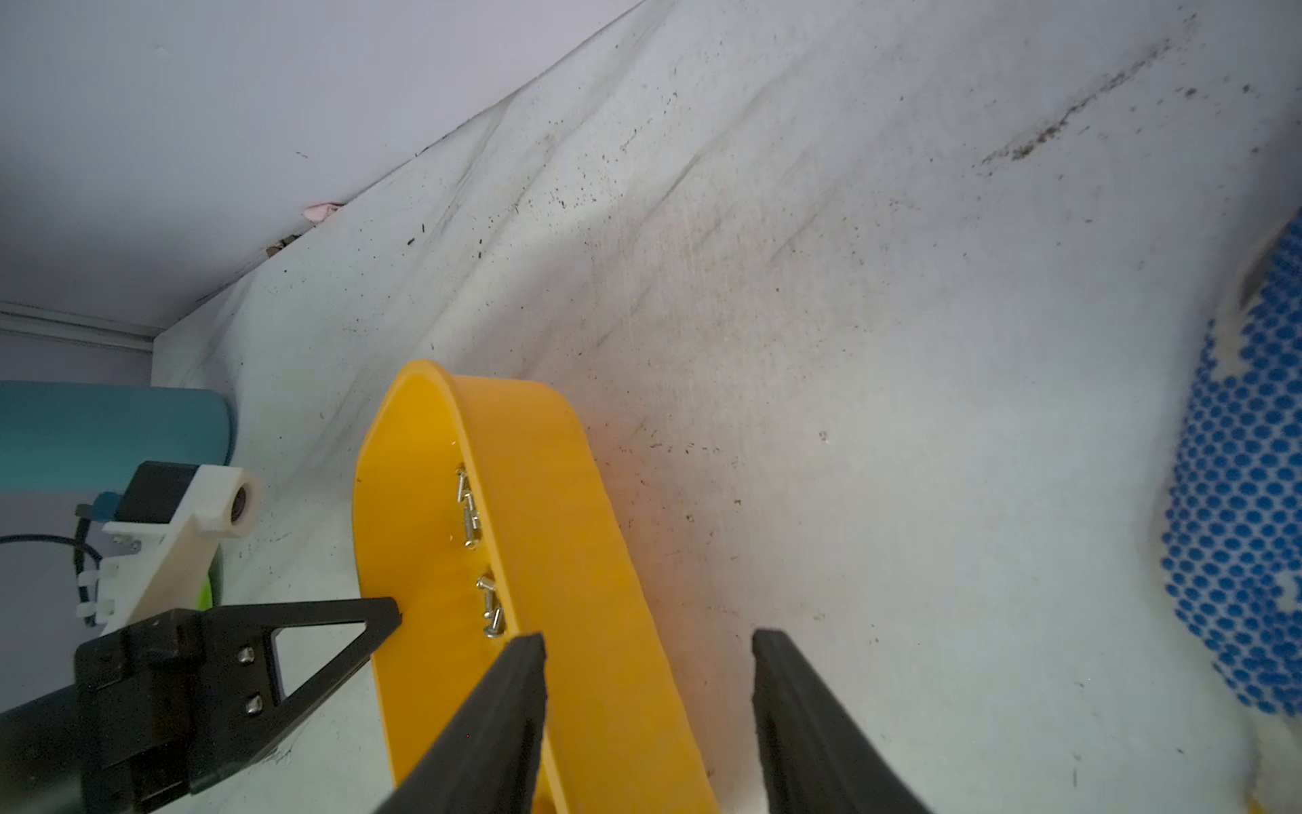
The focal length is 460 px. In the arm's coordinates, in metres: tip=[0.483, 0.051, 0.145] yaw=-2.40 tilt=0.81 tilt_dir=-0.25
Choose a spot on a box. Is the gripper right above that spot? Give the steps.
Box: at (557, 494)
Going straight down, the gripper lands at: (784, 574)
Error right in the image ≈ -0.068 m
Error up in the image ≈ 0.031 m
Image right, in the arm's axes = (cos(yaw), sin(yaw)) = (cos(-2.40), sin(-2.40)) = (-0.737, -0.675)
Image up, in the arm's axes = (-sin(yaw), cos(yaw)) = (0.675, -0.737)
Move = error right × image right + error up × image up = -0.068 × (-0.737, -0.675) + 0.031 × (0.675, -0.737) = (0.071, 0.023) m
New position = tip + move = (0.483, 0.051) + (0.071, 0.023) = (0.554, 0.074) m
Distance to move = √(0.071² + 0.023²) = 0.075 m
Lined up (within 0.02 m)? 0.075 ≥ 0.02, so no
